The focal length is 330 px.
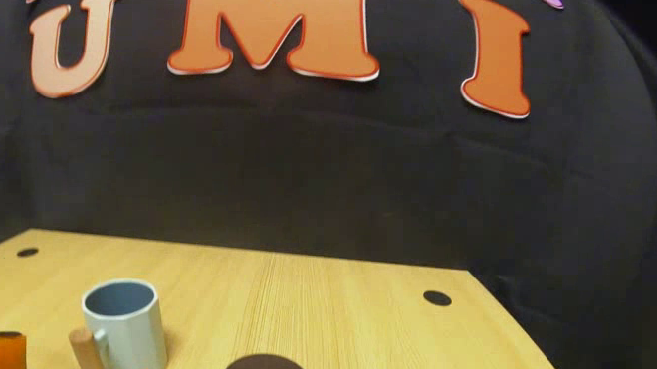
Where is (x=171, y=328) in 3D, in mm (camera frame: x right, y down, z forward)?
(-193, 201, 321)

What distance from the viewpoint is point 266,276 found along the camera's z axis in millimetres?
509

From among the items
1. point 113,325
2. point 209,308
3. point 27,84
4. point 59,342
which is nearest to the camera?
point 113,325

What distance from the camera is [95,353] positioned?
0.535 feet

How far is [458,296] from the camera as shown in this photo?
20.37 inches

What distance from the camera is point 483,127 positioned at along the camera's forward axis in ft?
1.73

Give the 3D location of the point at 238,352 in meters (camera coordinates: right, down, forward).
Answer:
(-0.097, 0.217, 0.303)

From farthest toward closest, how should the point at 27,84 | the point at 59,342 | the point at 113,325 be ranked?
the point at 27,84 > the point at 59,342 > the point at 113,325

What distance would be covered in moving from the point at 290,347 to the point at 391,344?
138mm

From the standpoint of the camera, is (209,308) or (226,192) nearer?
(209,308)

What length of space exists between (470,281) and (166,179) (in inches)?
25.58

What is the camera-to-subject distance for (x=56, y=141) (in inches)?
19.77

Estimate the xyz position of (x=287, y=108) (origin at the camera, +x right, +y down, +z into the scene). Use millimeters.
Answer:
(-62, -146, 521)

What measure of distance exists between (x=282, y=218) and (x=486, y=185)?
0.40 m

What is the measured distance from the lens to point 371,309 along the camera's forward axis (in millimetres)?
450

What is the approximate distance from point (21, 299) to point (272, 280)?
433 millimetres

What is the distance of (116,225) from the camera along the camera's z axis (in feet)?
1.88

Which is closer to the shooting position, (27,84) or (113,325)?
(113,325)

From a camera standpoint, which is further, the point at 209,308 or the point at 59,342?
the point at 209,308

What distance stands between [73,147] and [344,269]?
2.085 feet

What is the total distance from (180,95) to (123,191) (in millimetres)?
255

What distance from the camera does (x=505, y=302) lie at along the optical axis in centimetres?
64.1

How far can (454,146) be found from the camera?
0.54 meters
